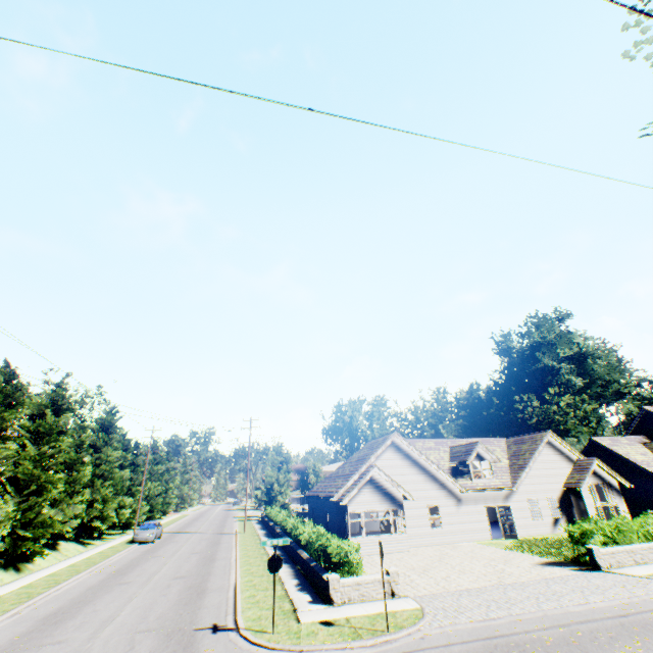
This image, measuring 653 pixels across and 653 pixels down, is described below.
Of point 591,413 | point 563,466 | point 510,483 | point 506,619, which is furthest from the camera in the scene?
point 591,413

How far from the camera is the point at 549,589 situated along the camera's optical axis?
13031 millimetres

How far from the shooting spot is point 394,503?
22906 mm

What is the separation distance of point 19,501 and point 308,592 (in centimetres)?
1996

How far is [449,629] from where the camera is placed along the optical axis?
1008 centimetres

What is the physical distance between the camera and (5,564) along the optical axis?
1931 cm

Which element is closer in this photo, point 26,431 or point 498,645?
point 498,645

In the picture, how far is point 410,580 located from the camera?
15367 millimetres

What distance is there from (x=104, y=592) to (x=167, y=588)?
9.70 feet

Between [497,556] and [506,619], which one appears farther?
[497,556]

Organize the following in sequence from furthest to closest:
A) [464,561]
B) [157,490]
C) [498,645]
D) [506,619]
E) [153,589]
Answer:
[157,490], [464,561], [153,589], [506,619], [498,645]

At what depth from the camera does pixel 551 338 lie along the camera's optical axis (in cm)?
6688

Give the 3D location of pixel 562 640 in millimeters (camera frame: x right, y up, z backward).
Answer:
(6562, -8716, -9070)

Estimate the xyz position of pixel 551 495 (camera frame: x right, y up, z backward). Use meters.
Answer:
(18.77, -14.09, -27.23)

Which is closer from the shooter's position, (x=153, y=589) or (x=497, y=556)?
(x=153, y=589)

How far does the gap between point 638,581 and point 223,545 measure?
1061 inches

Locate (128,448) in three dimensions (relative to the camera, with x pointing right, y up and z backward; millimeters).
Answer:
(-23211, -14261, -38188)

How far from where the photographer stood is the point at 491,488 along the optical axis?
2605 cm

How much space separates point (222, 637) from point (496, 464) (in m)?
26.6

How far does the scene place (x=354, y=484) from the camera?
22.7m

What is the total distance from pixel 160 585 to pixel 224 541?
48.8ft

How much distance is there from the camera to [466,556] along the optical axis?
19.5 m

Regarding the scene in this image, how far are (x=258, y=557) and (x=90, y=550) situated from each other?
1693 cm
